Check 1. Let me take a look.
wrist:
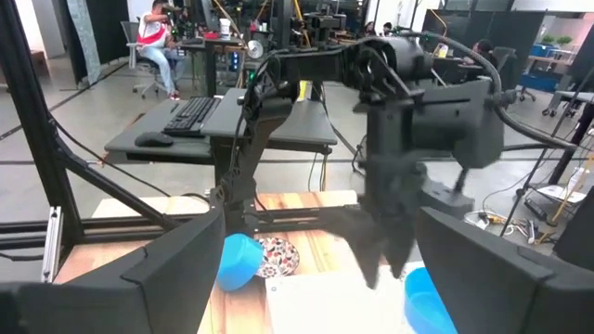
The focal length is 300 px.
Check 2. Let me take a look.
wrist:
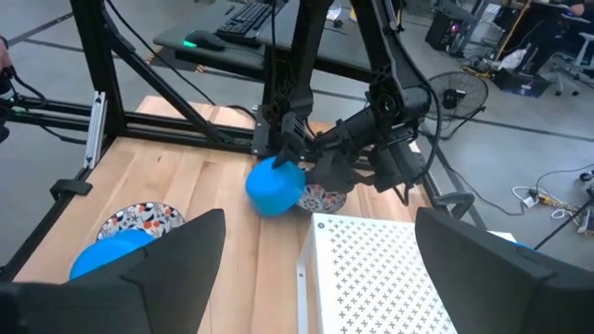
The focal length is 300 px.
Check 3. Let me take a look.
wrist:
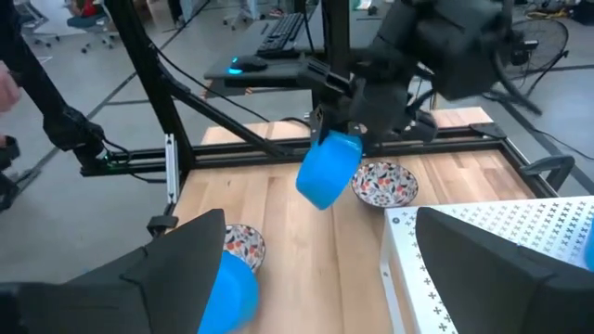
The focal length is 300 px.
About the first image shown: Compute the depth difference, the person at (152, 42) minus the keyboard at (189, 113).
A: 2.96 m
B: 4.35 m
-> A
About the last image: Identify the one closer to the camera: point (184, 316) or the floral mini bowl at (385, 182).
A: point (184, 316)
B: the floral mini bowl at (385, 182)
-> A
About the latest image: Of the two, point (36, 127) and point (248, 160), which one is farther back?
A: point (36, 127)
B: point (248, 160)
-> A
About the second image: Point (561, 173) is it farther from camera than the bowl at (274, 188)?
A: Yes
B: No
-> A
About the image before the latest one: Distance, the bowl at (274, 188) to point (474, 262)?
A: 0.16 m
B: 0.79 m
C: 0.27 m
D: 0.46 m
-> D
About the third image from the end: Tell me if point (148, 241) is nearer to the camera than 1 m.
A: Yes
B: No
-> A
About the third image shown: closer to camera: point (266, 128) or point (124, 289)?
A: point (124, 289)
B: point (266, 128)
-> A
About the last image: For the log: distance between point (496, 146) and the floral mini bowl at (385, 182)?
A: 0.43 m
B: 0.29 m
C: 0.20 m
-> B
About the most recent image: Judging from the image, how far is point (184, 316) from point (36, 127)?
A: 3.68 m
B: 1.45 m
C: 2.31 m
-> A
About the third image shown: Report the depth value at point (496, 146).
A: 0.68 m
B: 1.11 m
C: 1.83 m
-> A
